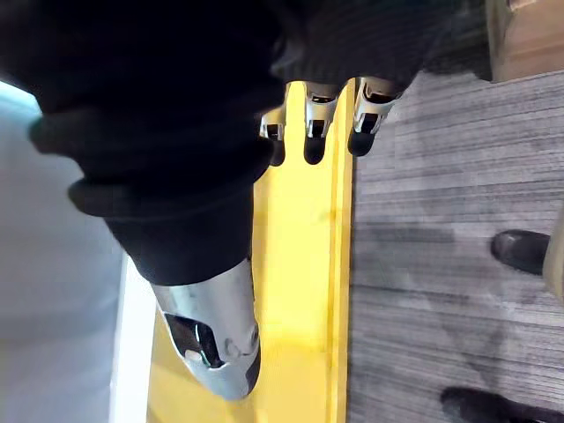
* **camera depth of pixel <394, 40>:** 6.2 centimetres
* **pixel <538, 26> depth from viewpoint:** 34.8 centimetres
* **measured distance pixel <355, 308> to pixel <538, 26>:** 56.1 centimetres
